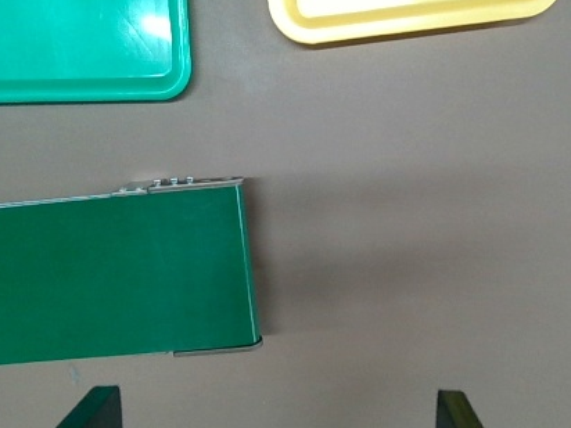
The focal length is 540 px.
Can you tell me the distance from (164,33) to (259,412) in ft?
1.327

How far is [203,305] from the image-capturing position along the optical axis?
1.621ft

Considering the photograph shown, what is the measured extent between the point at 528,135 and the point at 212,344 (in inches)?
14.31

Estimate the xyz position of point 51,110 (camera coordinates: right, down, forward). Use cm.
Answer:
(-22.5, -10.1, 53.1)

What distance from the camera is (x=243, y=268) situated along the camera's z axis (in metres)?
0.487

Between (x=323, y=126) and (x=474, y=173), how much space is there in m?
0.157

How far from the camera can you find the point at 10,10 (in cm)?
51.2

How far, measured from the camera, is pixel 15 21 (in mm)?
514

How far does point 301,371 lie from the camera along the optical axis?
0.578 metres

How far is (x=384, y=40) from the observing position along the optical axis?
0.498 m

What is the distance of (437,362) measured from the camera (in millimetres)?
567

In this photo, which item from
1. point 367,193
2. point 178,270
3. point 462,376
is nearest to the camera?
point 178,270

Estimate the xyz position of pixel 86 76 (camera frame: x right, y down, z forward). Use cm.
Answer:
(-18.9, -13.1, 52.1)

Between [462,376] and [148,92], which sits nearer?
[148,92]

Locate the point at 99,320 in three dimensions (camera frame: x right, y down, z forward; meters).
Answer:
(-0.169, 0.097, 0.499)

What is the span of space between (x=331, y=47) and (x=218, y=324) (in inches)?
10.99

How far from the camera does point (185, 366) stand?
584mm

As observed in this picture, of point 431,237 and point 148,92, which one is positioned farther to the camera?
point 431,237

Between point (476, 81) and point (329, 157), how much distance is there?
159 mm

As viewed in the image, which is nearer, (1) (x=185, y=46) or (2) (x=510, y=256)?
(1) (x=185, y=46)

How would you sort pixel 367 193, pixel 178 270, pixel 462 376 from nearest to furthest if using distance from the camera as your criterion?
pixel 178 270
pixel 367 193
pixel 462 376

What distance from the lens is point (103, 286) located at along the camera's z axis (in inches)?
19.38

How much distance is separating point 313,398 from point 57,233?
0.312m
